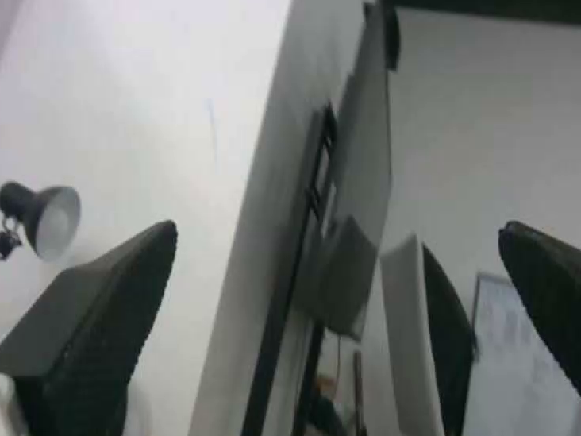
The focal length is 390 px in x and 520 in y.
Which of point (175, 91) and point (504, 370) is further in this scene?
point (504, 370)

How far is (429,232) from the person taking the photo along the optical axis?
2.515 metres

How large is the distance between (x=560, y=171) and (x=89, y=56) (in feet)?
8.356

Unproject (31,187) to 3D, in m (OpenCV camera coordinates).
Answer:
(-0.681, -0.061, 1.040)

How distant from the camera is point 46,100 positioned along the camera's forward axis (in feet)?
3.527

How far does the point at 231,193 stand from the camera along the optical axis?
2.790ft

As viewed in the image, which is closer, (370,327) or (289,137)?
(289,137)

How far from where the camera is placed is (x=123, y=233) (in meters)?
0.933

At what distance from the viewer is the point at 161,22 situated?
39.67 inches

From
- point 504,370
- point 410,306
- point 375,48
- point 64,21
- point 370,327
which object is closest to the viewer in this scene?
point 375,48

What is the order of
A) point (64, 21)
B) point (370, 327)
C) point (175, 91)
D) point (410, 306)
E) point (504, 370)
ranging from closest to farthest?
point (175, 91) < point (64, 21) < point (410, 306) < point (504, 370) < point (370, 327)

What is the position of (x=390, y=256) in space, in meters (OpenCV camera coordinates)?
(0.474, 0.134, 1.791)

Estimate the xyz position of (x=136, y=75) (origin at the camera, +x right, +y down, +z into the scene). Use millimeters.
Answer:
(-390, -272, 1001)

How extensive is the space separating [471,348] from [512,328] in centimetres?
101.3

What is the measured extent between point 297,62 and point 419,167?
1.805 meters

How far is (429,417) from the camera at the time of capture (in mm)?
1406

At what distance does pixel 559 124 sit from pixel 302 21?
2.164 meters

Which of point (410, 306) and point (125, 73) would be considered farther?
point (410, 306)

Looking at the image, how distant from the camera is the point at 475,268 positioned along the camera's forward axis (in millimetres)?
2389

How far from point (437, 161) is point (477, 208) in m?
0.343

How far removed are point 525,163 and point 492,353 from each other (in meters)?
0.931

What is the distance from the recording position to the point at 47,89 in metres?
1.083

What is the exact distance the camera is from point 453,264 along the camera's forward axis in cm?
243.6
